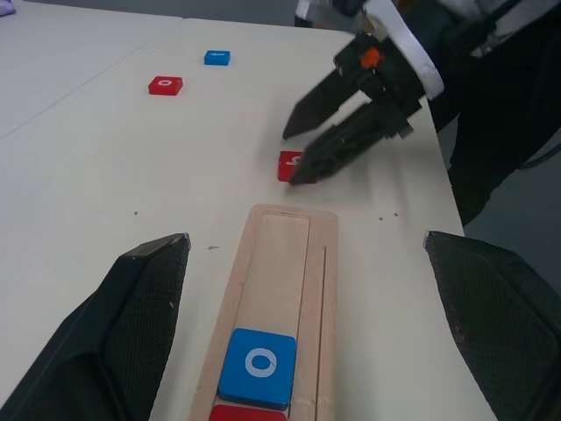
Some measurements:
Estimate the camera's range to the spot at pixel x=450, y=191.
0.272 meters
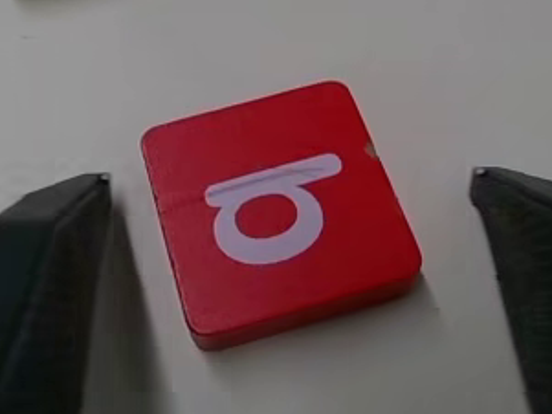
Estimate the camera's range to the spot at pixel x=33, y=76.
0.122 meters
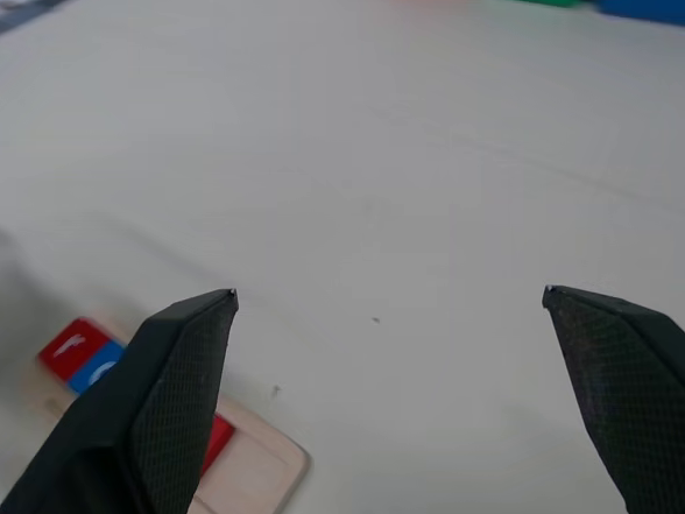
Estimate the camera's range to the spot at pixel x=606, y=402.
0.080 meters
